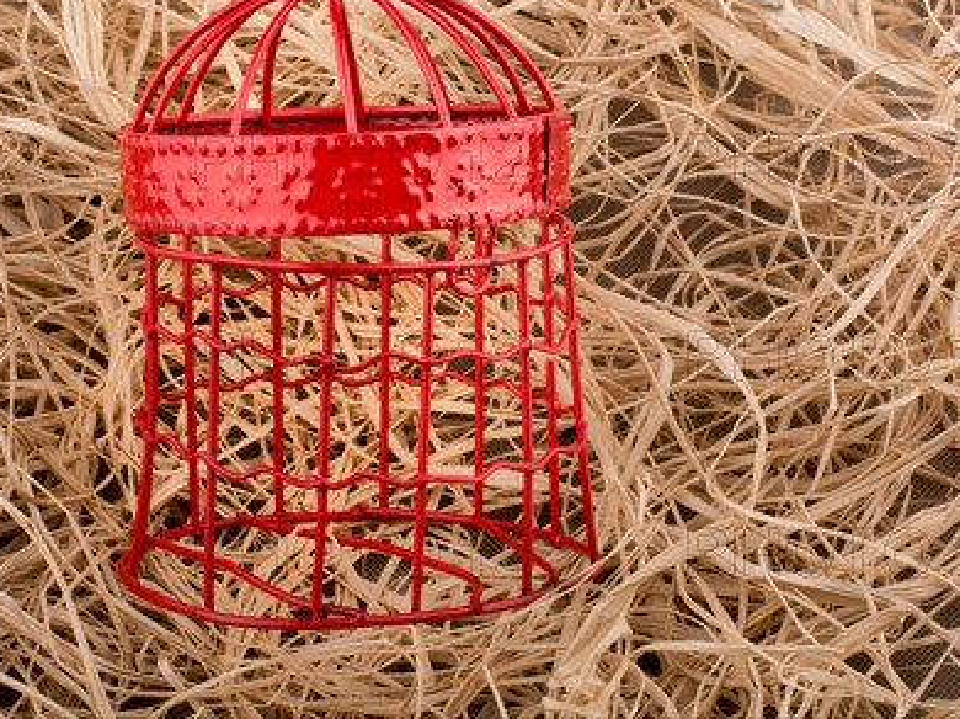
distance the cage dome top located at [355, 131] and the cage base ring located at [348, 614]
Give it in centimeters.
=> 9.7 centimetres.
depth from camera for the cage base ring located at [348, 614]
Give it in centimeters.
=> 54.0 centimetres.
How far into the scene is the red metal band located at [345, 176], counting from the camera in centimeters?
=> 50.0 centimetres.
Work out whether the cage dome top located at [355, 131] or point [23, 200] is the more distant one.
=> Point [23, 200].
